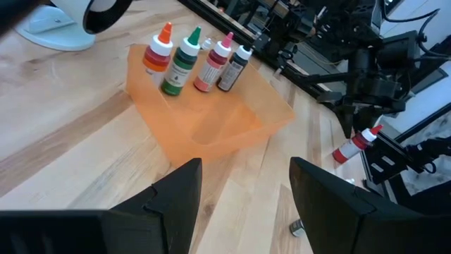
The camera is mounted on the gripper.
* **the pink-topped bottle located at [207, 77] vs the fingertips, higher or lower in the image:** higher
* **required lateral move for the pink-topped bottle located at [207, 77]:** left
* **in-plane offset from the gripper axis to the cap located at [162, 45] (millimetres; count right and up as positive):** (-95, 57)
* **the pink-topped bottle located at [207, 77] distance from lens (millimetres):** 419
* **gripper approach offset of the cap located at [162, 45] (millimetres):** 219
